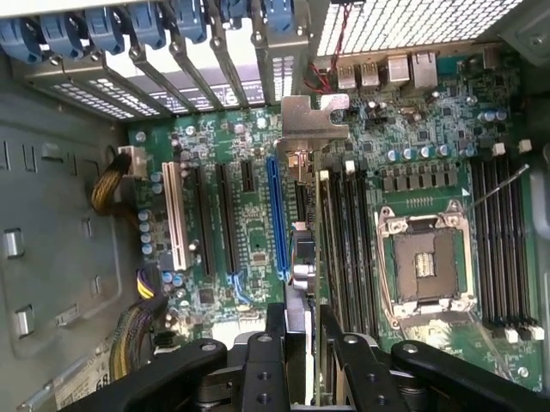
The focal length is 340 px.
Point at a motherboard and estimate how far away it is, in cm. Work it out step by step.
Position in the image: (424, 263)
Edge pixels: (142, 248), (530, 221)
Size in the image = √((530 - 142)² + (248 - 221)²) = 389 px
True size ≈ 31.6 cm
Depth = focal length × true size / size in the image = 340 × 31.6 / 389 = 27.6 cm
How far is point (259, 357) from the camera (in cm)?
9.4
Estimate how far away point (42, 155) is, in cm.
18.6
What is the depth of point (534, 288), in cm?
27.5
